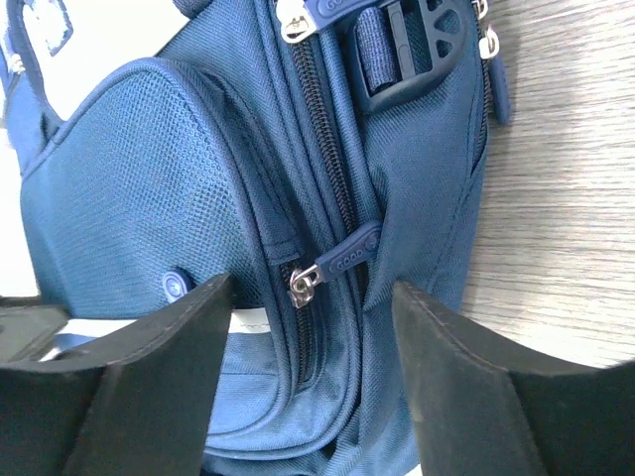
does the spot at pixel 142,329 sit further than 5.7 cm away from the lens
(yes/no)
yes
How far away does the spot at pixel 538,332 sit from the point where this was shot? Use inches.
about 6.6 in
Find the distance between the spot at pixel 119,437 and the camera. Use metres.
about 0.067 m
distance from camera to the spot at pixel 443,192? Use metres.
about 0.135 m
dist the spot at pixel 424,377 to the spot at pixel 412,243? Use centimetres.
about 4.6 cm
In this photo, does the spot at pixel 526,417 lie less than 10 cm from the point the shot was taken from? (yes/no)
yes
